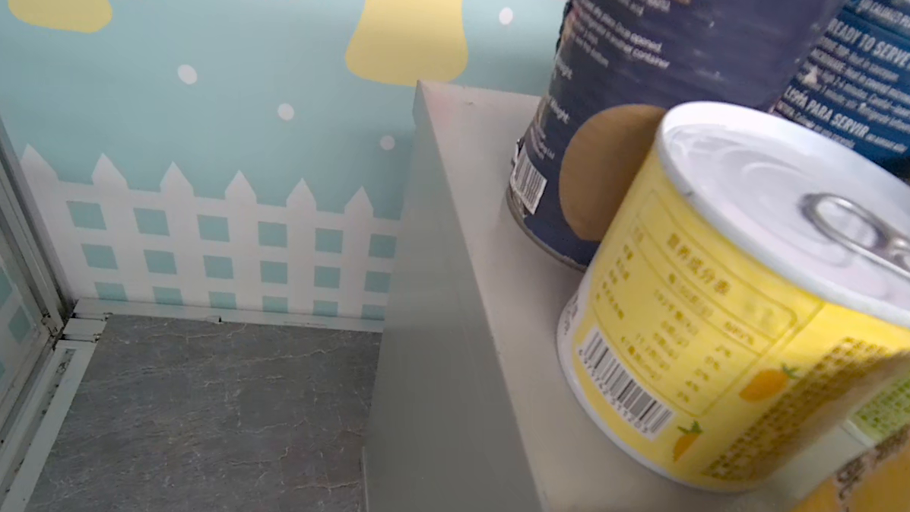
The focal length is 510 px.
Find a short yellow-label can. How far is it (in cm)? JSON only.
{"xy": [777, 280], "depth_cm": 9.4}
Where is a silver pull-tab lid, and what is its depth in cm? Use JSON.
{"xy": [893, 251], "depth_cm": 11.1}
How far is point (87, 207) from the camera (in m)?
0.510
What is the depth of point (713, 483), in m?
0.130
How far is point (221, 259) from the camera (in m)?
0.570
